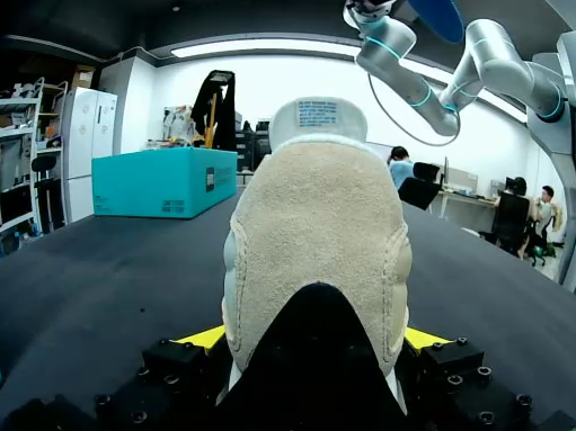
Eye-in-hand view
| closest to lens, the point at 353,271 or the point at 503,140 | point at 353,271 |
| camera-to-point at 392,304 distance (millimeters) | 77 |
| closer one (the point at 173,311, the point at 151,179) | point at 173,311 |
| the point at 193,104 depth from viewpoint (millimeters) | 3122 |
